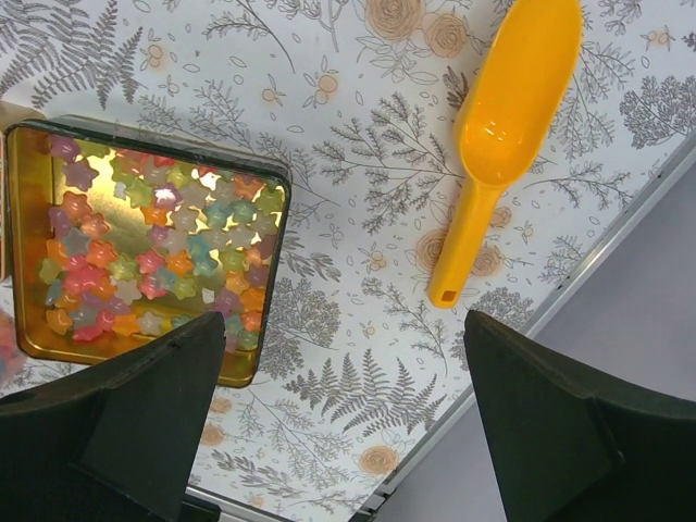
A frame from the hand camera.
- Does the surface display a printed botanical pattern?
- Yes, the surface is printed with flowers, ferns and leafy branches.
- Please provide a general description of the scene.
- A gold-coloured rectangular tray holding many colourful, translucent star-shaped pieces rests on a white surface with a floral print. A yellow scoop lies to the right of the tray, and a metallic strip runs along the edge of the surface. Two dark gripper fingers are visible in the lower part of the view.
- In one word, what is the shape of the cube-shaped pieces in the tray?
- Star-shaped.
- checking depth order, the yellow scoop at pixel (506,109) or the metal rail at pixel (609,234) nearer the camera? Answer in a sentence.
- The yellow scoop is closer to the camera.
- Find the depth of the spot at (327,380). (in cm) Answer in a sentence.
- It's 40.3 cm away.
